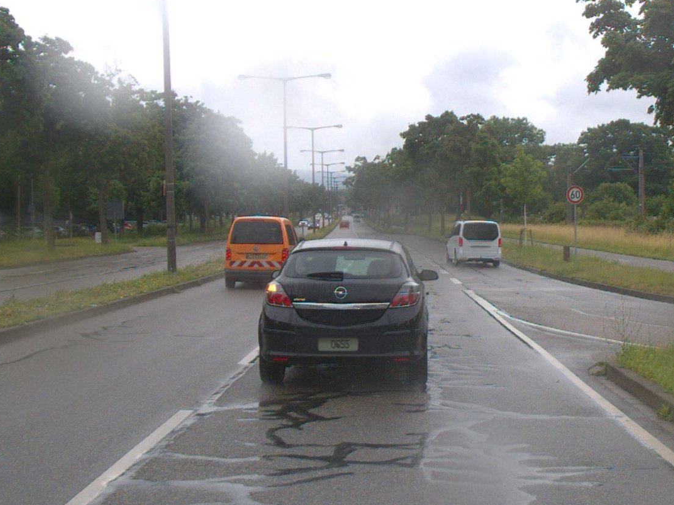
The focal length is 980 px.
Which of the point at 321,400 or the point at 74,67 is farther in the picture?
the point at 74,67

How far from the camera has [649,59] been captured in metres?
24.8

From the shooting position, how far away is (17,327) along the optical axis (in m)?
14.2

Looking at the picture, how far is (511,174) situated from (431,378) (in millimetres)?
42645

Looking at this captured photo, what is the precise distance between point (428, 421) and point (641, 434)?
6.06 feet

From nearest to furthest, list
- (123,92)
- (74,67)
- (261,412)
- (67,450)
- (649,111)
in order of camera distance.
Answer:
1. (67,450)
2. (261,412)
3. (649,111)
4. (74,67)
5. (123,92)

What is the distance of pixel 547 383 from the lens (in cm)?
971

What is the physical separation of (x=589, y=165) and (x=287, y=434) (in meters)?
27.3

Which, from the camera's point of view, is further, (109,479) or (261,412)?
(261,412)

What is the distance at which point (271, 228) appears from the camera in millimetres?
24359

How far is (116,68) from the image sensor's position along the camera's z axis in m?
67.3

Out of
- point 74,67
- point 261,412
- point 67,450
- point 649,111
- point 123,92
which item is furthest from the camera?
point 123,92

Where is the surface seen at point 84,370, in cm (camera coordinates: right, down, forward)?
(-273, 123, 1101)

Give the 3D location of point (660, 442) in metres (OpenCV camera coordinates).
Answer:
(2.37, 1.34, 7.06)

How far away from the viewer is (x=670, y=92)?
23.4 metres

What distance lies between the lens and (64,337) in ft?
46.4

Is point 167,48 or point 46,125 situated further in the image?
point 46,125

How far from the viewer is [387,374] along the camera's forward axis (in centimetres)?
882

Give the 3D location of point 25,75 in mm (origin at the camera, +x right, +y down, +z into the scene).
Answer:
(-13941, -7599, 45573)

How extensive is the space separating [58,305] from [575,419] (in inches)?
439

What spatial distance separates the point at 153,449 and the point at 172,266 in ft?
66.7

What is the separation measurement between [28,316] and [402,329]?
8.07 meters

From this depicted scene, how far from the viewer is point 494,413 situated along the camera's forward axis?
8.77 m
